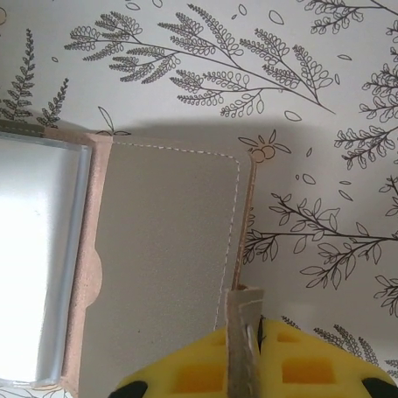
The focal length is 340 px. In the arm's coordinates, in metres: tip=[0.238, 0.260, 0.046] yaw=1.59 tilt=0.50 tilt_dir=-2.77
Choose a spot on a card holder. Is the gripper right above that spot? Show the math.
Card holder: pixel (159, 262)
Spot straight below the gripper: (269, 308)
Error right in the image ≈ -0.037 m
Error up in the image ≈ 0.019 m
Image right, in the arm's axes = (cos(yaw), sin(yaw)) = (cos(1.59), sin(1.59)) = (-0.019, 1.000)
Image up, in the arm's axes = (-sin(yaw), cos(yaw)) = (-1.000, -0.019)
Move = error right × image right + error up × image up = -0.037 × (-0.019, 1.000) + 0.019 × (-1.000, -0.019) = (-0.018, -0.037) m
Target = tip + move = (0.238, 0.260) + (-0.018, -0.037) = (0.220, 0.223) m
Distance to move = √((-0.018)² + (-0.037)²) = 0.041 m
Lined up (within 0.02 m)? 0.041 ≥ 0.02, so no
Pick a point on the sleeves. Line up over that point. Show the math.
Sleeves: pixel (19, 262)
Spot straight below the gripper: (269, 308)
Error right in the image ≈ -0.093 m
Error up in the image ≈ 0.019 m
Image right, in the arm's axes = (cos(yaw), sin(yaw)) = (cos(1.59), sin(1.59)) = (-0.019, 1.000)
Image up, in the arm's axes = (-sin(yaw), cos(yaw)) = (-1.000, -0.019)
Move = error right × image right + error up × image up = -0.093 × (-0.019, 1.000) + 0.019 × (-1.000, -0.019) = (-0.017, -0.093) m
Target = tip + move = (0.238, 0.260) + (-0.017, -0.093) = (0.221, 0.167) m
Distance to move = √((-0.017)² + (-0.093)²) = 0.095 m
Lined up already (within 0.02 m)? 0.095 ≥ 0.02, so no
